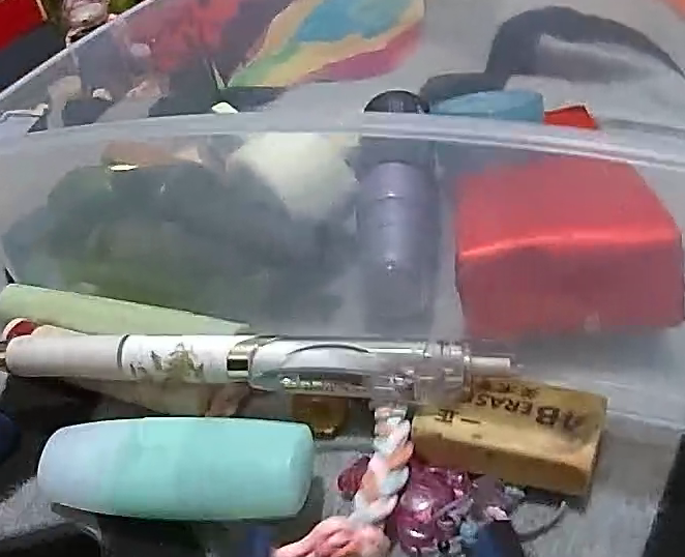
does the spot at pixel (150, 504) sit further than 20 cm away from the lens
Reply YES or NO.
NO
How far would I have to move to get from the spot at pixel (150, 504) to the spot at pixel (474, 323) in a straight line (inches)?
Close to 3.1 in.
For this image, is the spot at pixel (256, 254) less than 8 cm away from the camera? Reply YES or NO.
NO
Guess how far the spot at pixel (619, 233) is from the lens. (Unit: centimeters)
Around 10.2 cm.
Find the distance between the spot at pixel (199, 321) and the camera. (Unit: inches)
Roughly 6.6 in.
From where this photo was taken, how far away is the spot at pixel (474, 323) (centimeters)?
13.4 cm from the camera.
